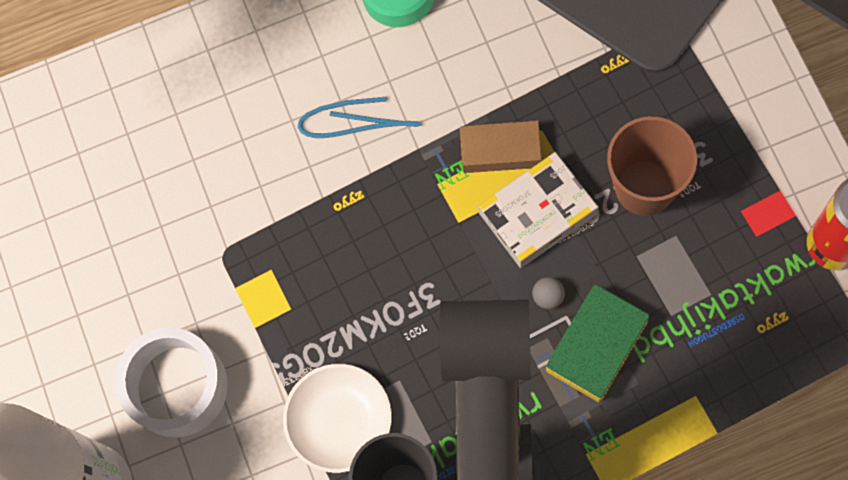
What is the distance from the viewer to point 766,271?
1377mm

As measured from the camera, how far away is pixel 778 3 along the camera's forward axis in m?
2.19

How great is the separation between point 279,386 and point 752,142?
0.51 m

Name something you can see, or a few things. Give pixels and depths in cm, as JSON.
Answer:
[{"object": "ball", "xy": [548, 293], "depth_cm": 135.6}, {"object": "cup", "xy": [650, 164], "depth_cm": 140.9}]

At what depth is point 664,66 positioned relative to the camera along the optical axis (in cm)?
142.9

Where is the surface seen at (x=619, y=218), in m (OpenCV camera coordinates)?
(0.187, -0.021, 1.401)

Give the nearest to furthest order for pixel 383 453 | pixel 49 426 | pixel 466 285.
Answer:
pixel 49 426 → pixel 383 453 → pixel 466 285

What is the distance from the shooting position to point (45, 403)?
1.39 meters

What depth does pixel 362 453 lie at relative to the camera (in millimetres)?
1251

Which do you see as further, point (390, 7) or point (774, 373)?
point (390, 7)

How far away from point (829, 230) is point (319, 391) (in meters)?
0.49

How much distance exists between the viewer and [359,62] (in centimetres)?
146.5

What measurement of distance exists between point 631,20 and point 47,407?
67.8 cm

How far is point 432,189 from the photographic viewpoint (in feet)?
4.67

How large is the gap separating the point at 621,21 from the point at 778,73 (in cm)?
16.1

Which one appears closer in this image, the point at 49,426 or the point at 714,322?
the point at 49,426

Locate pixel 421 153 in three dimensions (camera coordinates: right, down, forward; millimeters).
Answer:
(-2, -85, 1433)

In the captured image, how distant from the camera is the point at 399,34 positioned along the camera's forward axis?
1.47 m
